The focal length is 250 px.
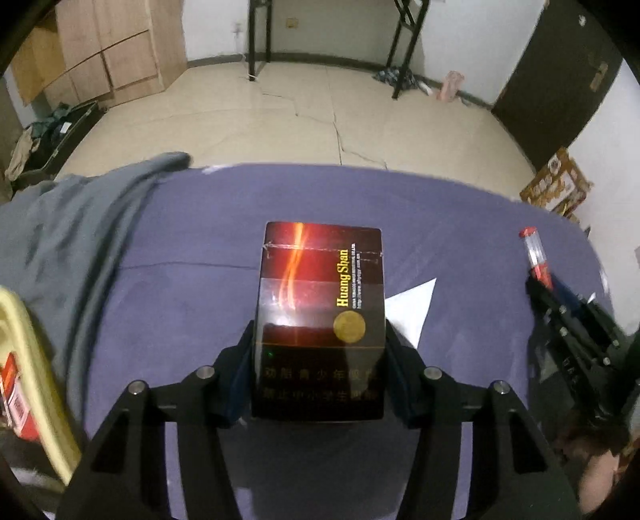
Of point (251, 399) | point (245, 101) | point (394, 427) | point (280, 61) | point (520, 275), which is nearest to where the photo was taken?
point (251, 399)

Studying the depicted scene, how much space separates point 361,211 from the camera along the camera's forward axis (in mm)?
167

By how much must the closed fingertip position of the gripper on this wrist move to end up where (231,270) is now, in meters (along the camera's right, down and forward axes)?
(-0.048, -0.027, 0.007)

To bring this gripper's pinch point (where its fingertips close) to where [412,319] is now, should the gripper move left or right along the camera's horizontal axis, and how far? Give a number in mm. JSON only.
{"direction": "right", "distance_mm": 62}

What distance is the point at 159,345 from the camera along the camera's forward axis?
11.5 centimetres

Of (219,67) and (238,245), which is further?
(219,67)

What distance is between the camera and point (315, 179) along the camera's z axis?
17.4 cm

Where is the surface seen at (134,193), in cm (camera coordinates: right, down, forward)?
(-14.0, -5.0, 14.9)

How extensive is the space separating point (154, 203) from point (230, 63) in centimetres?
173.5

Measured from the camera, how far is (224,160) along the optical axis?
0.791 meters

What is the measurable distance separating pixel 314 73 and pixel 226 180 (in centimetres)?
147.8

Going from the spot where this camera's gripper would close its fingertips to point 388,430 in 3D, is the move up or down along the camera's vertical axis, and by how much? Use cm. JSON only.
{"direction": "down", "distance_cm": 6.5}

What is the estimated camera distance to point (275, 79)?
1111 mm

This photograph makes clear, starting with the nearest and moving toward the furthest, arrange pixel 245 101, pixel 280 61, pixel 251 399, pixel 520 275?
pixel 251 399 < pixel 520 275 < pixel 245 101 < pixel 280 61

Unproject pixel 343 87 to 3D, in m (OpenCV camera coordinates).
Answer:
(0.165, -0.961, 1.129)

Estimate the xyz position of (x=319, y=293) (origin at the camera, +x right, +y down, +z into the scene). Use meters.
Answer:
(0.002, 0.015, 0.098)

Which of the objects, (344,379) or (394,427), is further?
(394,427)

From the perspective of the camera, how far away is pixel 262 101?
0.989 m

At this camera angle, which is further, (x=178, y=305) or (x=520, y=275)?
(x=520, y=275)

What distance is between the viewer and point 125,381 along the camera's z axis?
103 millimetres

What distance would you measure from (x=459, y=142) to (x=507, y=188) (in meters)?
0.364

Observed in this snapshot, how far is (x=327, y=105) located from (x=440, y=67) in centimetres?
107.5

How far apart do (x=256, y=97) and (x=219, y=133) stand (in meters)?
0.335

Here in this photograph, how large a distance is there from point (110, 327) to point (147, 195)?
0.103 m

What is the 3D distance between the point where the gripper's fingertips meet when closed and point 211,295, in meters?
0.060

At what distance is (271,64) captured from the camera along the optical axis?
120.6cm

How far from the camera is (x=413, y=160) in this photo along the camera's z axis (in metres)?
0.906
